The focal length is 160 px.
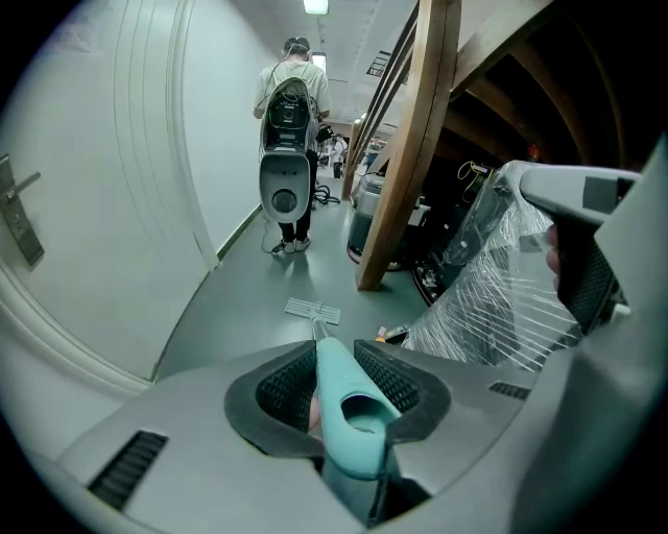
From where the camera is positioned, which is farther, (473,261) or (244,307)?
(244,307)

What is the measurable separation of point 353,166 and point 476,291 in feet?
9.206

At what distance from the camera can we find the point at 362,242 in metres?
1.499

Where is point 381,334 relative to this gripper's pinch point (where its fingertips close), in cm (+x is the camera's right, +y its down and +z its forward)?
(31.6, 40.2, 85.7)

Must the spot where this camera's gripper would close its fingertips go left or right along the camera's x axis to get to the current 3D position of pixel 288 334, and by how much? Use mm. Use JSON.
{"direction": "left", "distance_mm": 311}

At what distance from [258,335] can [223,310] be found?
372 millimetres

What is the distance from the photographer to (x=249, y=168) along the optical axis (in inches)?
67.25

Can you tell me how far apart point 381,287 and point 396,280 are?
210 mm

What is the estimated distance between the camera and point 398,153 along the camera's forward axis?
0.702m

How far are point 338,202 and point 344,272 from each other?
192.9 cm

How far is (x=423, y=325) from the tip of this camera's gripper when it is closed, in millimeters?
691

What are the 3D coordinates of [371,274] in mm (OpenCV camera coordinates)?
(308, 75, 1236)

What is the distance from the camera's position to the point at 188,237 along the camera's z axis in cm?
94.3

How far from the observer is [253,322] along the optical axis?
3.416 feet

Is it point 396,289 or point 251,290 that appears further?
point 396,289

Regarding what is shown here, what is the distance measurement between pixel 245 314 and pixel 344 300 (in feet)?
2.591

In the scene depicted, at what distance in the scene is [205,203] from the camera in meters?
1.074

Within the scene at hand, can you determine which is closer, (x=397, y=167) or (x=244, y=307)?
(x=397, y=167)

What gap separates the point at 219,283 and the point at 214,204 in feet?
2.390

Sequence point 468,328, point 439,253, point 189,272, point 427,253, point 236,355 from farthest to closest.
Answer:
point 427,253 → point 439,253 → point 189,272 → point 236,355 → point 468,328

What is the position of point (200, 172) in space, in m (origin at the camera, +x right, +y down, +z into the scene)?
(-1.039, -0.736, 0.923)

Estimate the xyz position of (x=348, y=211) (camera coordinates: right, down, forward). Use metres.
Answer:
(0.274, -0.954, 2.671)

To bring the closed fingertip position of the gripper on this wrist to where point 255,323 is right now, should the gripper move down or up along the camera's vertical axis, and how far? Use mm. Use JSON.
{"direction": "down", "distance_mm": 371}

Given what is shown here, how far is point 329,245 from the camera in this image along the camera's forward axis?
1.838 meters

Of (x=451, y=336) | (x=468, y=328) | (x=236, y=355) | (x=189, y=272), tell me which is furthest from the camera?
(x=189, y=272)

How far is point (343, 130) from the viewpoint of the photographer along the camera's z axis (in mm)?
3272

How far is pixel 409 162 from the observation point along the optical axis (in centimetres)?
68.4
